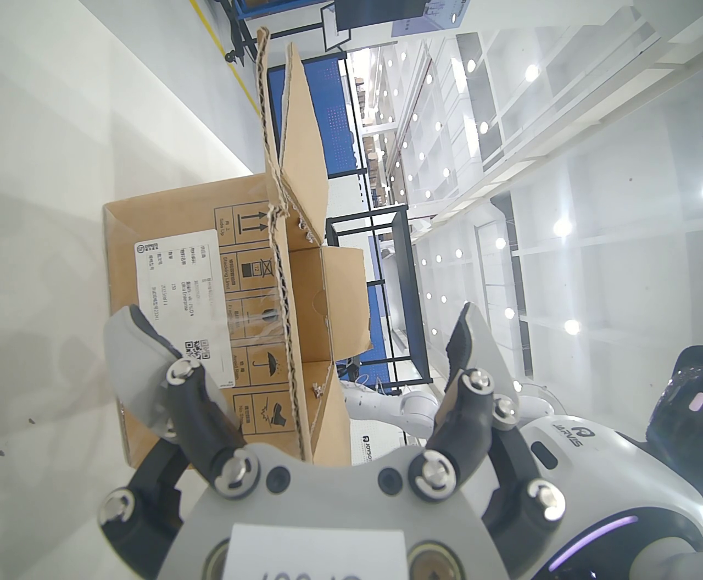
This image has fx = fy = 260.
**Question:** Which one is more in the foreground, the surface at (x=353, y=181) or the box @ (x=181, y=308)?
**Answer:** the box @ (x=181, y=308)

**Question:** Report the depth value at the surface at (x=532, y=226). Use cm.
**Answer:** ~449.2 centimeters

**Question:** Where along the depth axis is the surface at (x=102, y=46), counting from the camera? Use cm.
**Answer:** ~22.5 centimeters

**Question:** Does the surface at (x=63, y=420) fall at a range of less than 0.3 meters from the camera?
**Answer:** yep

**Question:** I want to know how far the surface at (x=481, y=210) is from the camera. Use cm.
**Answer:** ~537.2 centimeters

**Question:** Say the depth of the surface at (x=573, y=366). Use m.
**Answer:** ~4.105 meters

